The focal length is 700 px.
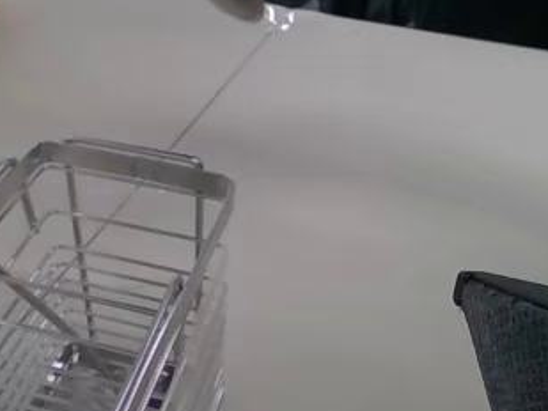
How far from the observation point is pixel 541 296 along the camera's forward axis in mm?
91

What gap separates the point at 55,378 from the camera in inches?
12.41

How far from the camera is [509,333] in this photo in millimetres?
94

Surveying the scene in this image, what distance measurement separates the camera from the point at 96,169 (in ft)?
0.874

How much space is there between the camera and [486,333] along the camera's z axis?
10.1 cm

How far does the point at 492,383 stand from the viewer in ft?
0.327

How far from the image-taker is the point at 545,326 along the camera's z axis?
8.6cm

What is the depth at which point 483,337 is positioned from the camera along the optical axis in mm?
102
